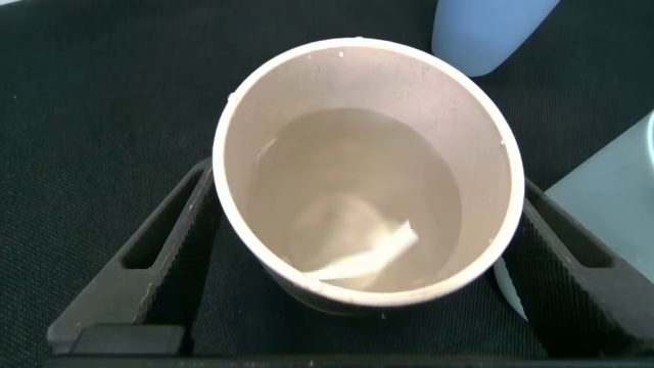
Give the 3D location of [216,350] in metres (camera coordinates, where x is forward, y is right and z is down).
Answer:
(0.146, -0.047, 0.075)

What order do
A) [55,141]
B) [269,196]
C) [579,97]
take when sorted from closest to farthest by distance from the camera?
[269,196] < [55,141] < [579,97]

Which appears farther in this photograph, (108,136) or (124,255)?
(108,136)

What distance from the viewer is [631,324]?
6.3 cm

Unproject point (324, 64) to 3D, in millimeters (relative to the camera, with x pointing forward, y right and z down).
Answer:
(106, 1, -38)

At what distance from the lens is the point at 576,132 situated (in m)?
0.213

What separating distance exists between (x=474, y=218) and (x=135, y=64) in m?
0.243

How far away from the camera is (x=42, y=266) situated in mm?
161

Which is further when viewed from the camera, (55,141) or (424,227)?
(55,141)

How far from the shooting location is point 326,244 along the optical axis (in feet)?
0.464

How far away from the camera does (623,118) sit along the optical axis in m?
0.222

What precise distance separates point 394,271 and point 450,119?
0.197ft

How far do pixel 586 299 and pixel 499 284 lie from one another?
0.103m

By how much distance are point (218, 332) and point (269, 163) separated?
0.086 m

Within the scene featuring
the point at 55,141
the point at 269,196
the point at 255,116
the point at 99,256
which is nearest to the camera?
the point at 255,116

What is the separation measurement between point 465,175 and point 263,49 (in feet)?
0.636

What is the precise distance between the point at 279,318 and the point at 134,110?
0.162 metres

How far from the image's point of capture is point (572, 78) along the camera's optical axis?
9.46 inches

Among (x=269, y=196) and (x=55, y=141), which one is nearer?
(x=269, y=196)

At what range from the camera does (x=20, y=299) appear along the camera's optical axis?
0.503 feet

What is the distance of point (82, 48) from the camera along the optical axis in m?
0.238

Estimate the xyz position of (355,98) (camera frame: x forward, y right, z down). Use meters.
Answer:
(0.118, 0.012, -0.030)

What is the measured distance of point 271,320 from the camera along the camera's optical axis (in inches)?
6.05
